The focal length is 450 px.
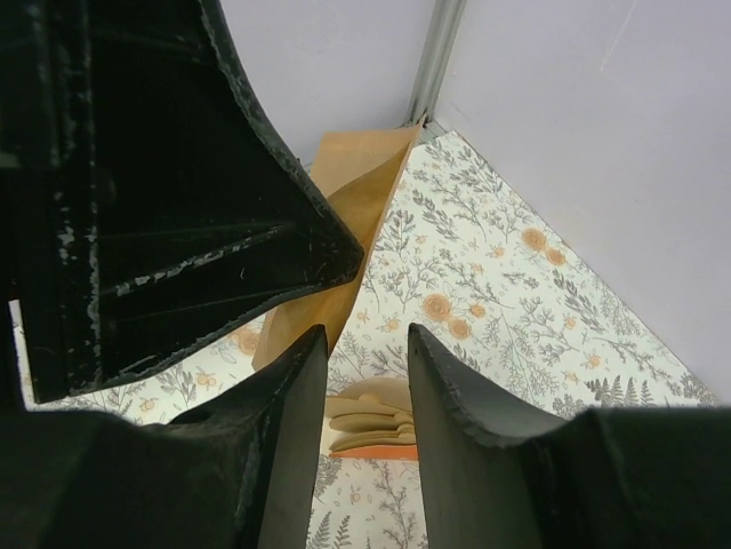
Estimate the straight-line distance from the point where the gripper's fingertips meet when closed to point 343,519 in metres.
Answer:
0.388

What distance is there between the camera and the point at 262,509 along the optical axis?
66 mm

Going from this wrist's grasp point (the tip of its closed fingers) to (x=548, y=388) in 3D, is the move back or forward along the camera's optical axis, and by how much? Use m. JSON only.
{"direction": "forward", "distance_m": 0.414}

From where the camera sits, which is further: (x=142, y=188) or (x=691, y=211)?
(x=691, y=211)

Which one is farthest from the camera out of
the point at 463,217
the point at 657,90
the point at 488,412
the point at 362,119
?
the point at 362,119

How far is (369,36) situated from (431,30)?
11.4 cm

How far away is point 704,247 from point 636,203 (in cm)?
9.0

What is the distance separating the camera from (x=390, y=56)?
2.147 feet

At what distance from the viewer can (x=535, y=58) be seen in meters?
0.574

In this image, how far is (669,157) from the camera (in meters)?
0.493

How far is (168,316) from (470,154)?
713mm

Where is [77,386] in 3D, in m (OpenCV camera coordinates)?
(-0.054, 0.020, 0.081)

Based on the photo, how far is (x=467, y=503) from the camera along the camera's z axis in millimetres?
62

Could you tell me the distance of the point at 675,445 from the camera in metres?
0.032

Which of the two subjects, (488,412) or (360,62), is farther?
(360,62)

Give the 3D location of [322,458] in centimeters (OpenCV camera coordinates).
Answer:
(-5.2, 19.5, 48.7)

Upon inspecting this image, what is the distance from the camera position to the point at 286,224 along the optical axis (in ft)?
0.355

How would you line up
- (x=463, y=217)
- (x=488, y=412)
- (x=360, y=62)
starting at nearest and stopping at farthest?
1. (x=488, y=412)
2. (x=360, y=62)
3. (x=463, y=217)

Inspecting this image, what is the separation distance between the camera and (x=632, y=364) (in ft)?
1.952

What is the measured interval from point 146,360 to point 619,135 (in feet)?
1.930

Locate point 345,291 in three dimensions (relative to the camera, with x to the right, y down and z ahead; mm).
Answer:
(-8, 4, 146)

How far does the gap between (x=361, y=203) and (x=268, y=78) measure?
49.2cm

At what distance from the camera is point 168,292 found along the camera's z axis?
3.82 inches

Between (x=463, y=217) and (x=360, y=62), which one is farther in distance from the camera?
(x=463, y=217)

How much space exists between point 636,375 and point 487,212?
0.306 metres

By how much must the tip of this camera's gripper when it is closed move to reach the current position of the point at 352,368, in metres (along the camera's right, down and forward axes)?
(-0.020, 0.088, 0.392)

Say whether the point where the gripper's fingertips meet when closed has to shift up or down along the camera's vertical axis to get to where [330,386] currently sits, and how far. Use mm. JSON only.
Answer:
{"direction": "down", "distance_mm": 106}
